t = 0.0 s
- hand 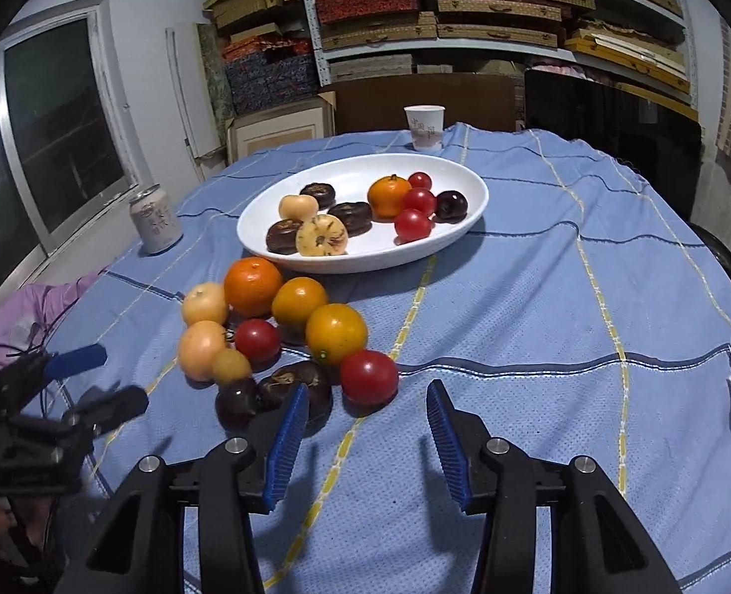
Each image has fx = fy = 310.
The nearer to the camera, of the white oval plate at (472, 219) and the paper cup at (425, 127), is the white oval plate.
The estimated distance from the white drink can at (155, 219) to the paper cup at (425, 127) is 46 cm.
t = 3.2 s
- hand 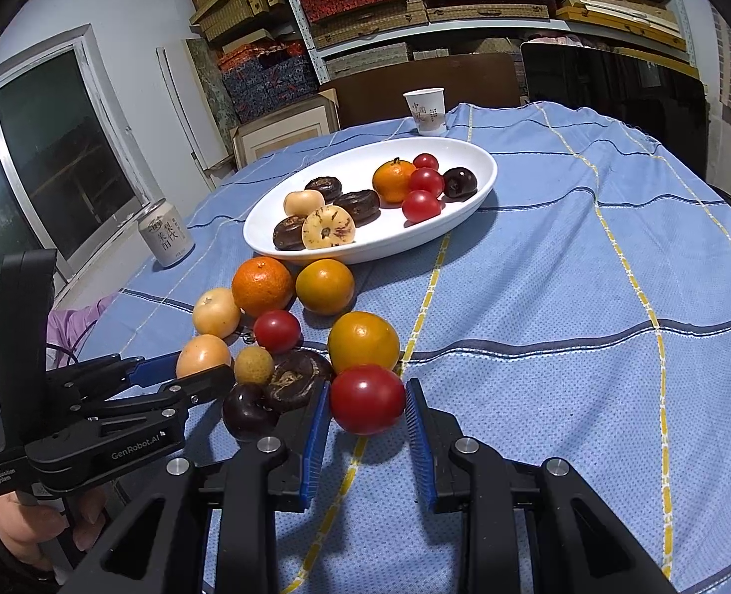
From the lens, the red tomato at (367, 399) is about 11 cm away.
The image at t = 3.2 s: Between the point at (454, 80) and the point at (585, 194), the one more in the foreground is the point at (585, 194).
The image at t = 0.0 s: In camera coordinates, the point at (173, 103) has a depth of 109 cm.
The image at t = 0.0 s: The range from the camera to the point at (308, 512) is 12 cm.
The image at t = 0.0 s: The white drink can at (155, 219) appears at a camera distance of 34 cm.
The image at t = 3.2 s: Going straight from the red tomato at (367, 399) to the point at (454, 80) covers 140 cm.
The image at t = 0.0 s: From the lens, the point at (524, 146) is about 49 cm away.
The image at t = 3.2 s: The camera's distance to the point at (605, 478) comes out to 8 cm.
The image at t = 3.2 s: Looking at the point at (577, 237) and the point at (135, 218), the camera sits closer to the point at (577, 237).
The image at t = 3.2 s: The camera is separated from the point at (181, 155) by 124 cm.
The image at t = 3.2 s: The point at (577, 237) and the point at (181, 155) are 167 cm apart.
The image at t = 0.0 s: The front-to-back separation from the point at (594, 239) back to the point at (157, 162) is 88 cm.
